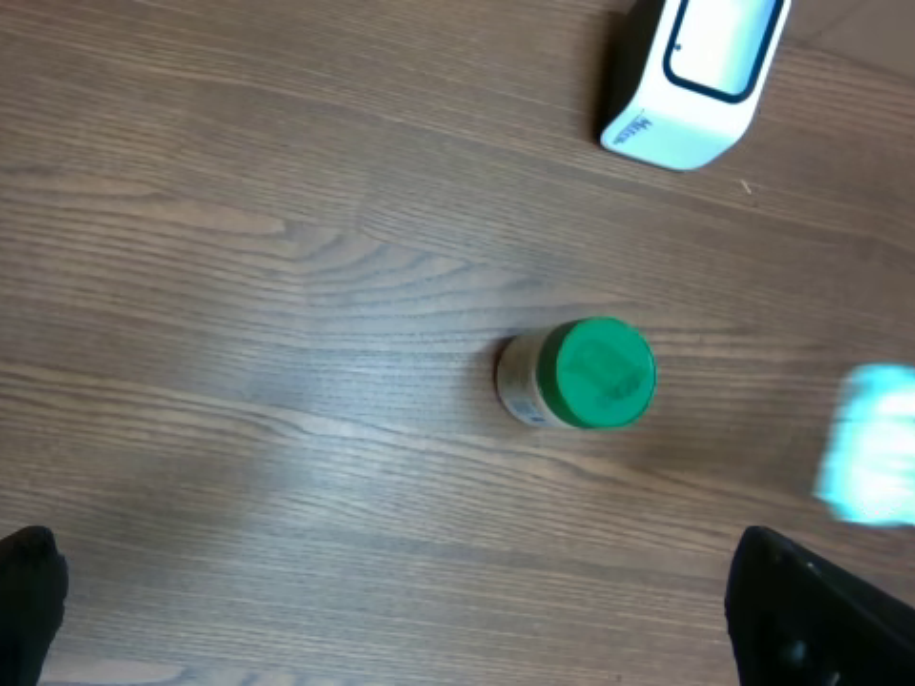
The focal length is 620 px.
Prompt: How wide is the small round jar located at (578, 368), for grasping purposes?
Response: 6.0 cm

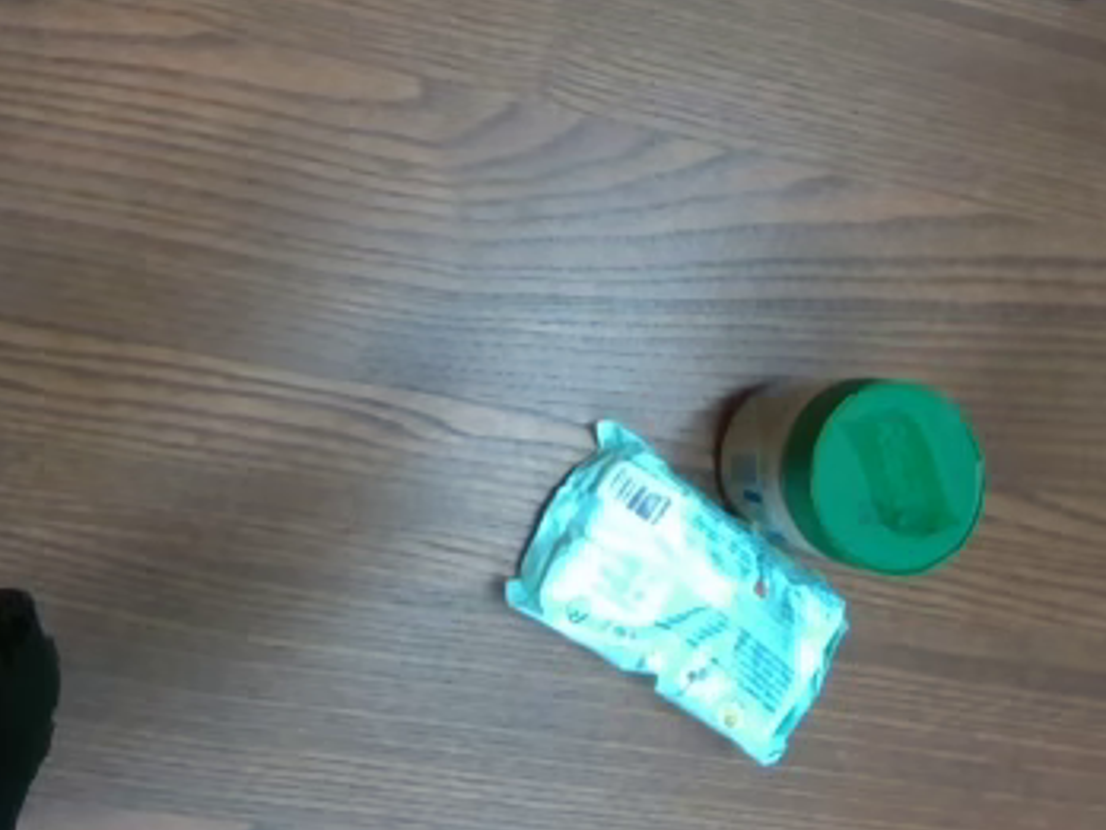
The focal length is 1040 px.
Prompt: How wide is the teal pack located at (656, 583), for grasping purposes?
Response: 6.7 cm

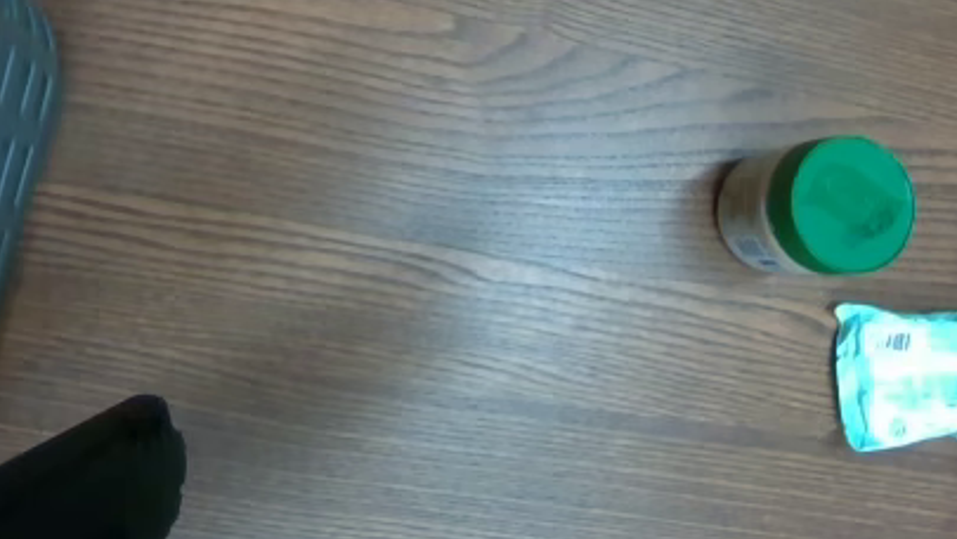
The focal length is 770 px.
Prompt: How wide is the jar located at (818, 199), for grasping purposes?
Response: 6.0 cm

